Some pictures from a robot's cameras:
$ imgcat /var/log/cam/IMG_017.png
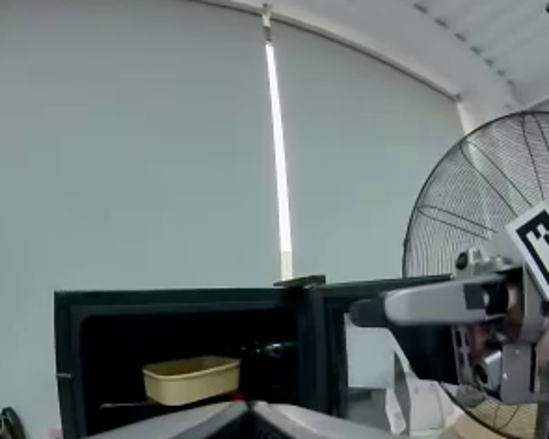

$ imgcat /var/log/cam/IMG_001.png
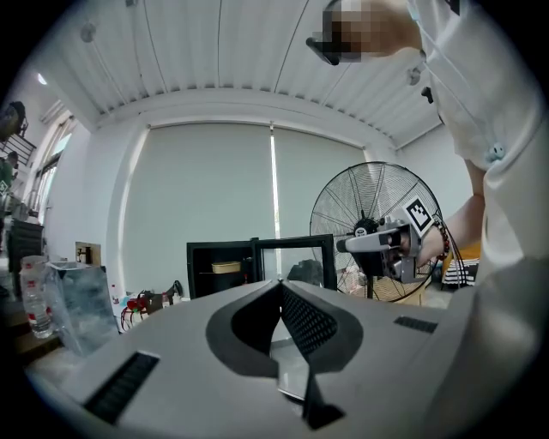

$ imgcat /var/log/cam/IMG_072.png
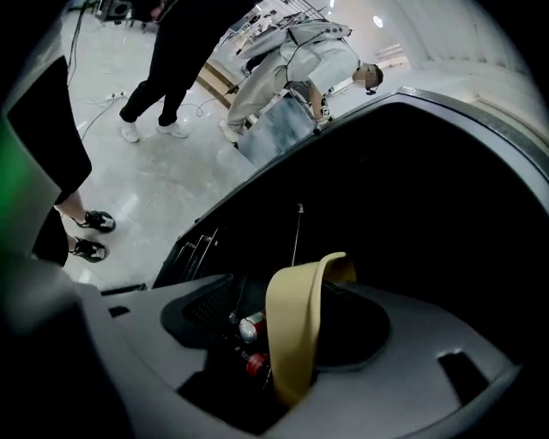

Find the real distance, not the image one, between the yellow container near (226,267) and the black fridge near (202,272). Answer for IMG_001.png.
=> Somewhere around 5.7 inches.
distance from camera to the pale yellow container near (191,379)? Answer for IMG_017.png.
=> 13.8 inches from the camera.
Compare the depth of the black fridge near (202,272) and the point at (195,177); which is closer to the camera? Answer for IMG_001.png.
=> The black fridge near (202,272) is nearer.
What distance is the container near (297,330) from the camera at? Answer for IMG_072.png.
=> 2.3 inches or so.
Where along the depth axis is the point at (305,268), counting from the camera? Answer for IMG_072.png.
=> Looks like 3.2 inches.
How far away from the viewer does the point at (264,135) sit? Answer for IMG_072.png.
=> 45.6 inches, roughly.
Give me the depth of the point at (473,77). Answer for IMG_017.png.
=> It's 81.9 inches away.
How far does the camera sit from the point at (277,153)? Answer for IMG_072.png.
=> Approximately 50.2 inches.
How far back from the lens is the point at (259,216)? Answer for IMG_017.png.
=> It's roughly 43.3 inches from the lens.
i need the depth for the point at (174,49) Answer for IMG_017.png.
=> Its depth is about 44.9 inches.
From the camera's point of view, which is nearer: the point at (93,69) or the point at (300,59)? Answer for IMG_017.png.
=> That's the point at (93,69).
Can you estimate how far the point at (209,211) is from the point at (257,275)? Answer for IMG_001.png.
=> My estimate is 34.6 inches.
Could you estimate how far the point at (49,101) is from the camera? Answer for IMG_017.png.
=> Roughly 33.6 inches from the viewpoint.
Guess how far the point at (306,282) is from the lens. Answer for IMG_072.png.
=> That's 2.8 inches.
